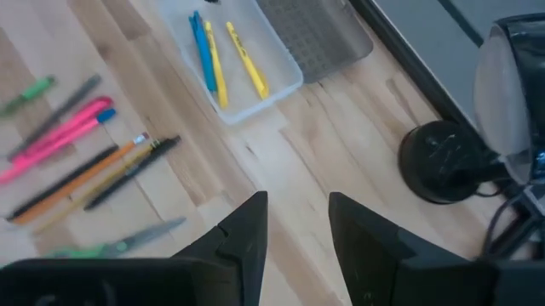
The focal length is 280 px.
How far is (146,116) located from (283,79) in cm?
20.9

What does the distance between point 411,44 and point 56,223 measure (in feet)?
1.93

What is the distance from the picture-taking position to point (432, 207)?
1.374ft

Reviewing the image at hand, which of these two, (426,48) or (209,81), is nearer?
(209,81)

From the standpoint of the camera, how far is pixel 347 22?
0.46m

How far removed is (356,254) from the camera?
0.264 ft

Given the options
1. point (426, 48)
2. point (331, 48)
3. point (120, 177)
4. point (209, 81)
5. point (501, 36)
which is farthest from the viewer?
point (426, 48)

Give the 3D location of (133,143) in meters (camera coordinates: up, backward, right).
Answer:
(0.015, -0.368, -0.188)

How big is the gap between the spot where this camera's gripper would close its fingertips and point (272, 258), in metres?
0.28

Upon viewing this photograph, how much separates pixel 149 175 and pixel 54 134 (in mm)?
130

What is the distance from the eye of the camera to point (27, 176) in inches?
13.42

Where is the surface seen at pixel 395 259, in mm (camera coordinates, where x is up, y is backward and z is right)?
(-23, -60, 27)

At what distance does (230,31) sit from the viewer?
425 mm

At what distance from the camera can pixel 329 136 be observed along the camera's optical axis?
0.42 meters

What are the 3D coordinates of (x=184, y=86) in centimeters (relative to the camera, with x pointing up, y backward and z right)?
(10.0, -40.1, -13.0)

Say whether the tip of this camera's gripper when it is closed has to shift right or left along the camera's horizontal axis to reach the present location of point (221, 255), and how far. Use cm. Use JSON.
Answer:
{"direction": "left", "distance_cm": 2.2}

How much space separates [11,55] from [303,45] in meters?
0.41

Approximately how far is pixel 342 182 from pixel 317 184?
3.9cm

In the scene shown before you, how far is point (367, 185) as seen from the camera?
1.348 ft

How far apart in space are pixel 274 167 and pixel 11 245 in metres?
0.33

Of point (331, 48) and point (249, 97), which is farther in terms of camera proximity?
point (331, 48)

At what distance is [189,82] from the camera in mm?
404

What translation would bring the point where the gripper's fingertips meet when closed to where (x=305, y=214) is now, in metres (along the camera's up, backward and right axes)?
(-0.066, -0.277, 0.034)

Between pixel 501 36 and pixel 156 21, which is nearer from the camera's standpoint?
pixel 501 36

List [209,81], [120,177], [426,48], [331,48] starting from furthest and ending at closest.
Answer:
[426,48], [331,48], [209,81], [120,177]

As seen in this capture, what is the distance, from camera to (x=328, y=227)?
1.270ft

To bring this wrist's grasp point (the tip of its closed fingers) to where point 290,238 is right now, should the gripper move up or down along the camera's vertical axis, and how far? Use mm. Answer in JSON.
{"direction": "down", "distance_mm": 96}
